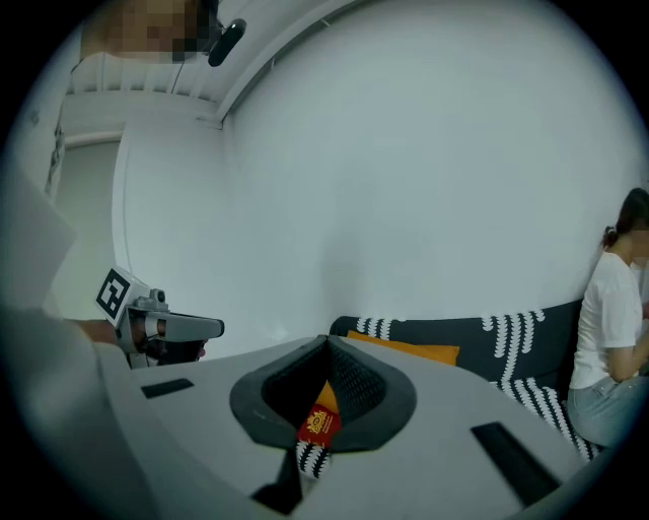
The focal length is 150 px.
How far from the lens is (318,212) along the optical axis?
2.788ft

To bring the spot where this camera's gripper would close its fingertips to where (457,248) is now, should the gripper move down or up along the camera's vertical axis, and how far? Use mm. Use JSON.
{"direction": "up", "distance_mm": 99}

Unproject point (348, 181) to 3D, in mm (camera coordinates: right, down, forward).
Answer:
(117, -396, 720)

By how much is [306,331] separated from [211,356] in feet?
2.76

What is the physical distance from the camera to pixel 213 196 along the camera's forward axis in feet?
3.78

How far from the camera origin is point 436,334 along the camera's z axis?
1.791 ft

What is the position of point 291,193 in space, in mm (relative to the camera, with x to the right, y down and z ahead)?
(-218, -430, 938)

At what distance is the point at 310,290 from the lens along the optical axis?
984 millimetres

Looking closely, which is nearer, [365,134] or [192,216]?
[365,134]

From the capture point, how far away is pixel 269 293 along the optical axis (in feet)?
4.09

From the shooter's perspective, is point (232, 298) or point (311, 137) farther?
point (232, 298)

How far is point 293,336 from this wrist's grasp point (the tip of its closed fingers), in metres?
1.24

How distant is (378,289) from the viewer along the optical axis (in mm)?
737

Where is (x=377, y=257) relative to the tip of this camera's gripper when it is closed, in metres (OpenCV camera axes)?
(0.259, -0.064, 0.605)

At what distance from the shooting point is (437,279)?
572mm

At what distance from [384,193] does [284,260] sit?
0.77 meters

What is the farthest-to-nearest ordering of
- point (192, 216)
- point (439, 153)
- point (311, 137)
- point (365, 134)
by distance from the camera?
point (192, 216)
point (311, 137)
point (365, 134)
point (439, 153)

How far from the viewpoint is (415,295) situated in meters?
0.64

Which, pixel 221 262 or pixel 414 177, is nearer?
pixel 414 177

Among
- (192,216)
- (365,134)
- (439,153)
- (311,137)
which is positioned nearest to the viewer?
(439,153)

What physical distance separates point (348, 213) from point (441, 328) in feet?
2.28

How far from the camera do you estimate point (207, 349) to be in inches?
37.31

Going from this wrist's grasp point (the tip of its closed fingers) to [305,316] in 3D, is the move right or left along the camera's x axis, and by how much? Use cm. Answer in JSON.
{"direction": "left", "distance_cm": 13.1}

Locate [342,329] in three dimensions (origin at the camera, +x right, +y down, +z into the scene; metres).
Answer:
(0.098, 0.400, 0.832)

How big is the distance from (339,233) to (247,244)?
3.052ft

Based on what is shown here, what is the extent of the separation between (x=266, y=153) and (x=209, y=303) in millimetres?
1265

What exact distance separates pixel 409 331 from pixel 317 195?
847 mm
